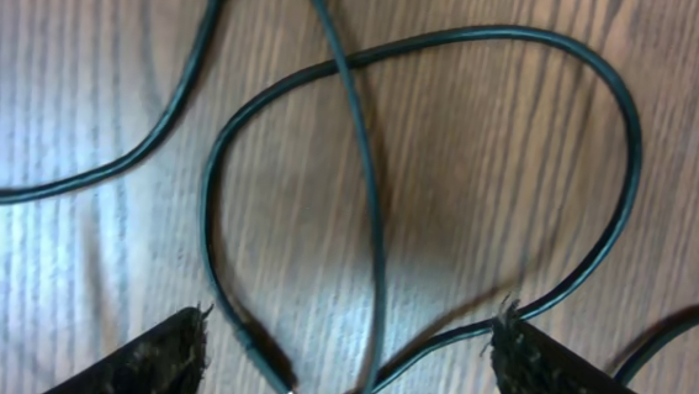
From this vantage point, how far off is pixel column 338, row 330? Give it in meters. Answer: 0.160 m
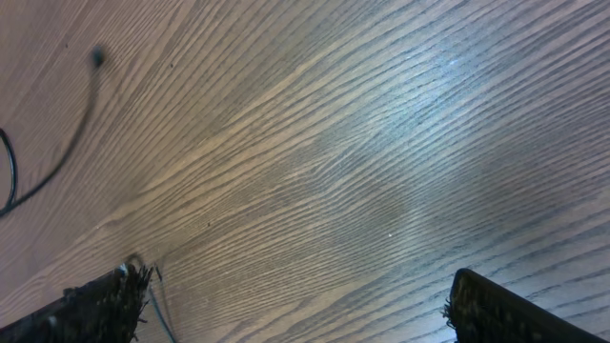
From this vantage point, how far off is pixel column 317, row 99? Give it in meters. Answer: 0.232 m
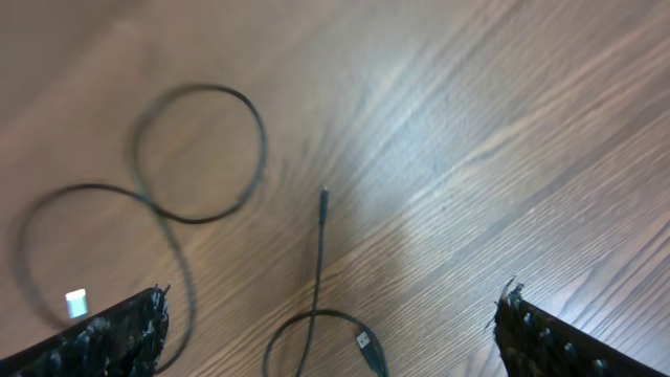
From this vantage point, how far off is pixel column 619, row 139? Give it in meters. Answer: 0.333 m
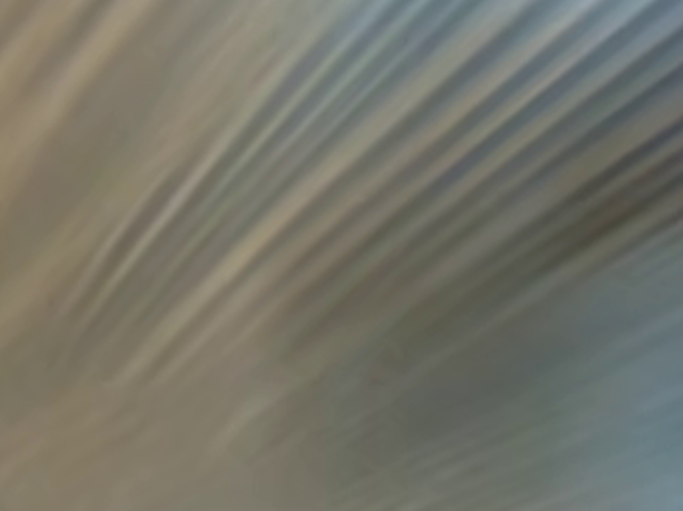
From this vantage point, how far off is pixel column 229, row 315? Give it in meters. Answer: 0.158 m
